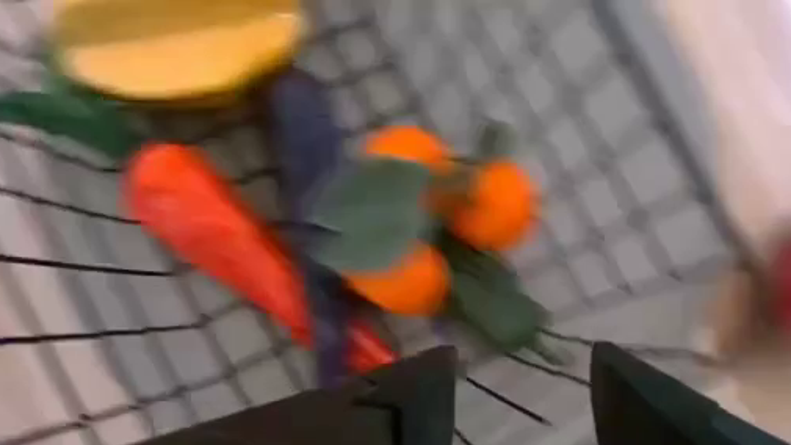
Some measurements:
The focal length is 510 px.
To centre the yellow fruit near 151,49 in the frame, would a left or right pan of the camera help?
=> left
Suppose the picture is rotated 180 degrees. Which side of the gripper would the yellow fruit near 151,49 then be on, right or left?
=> right
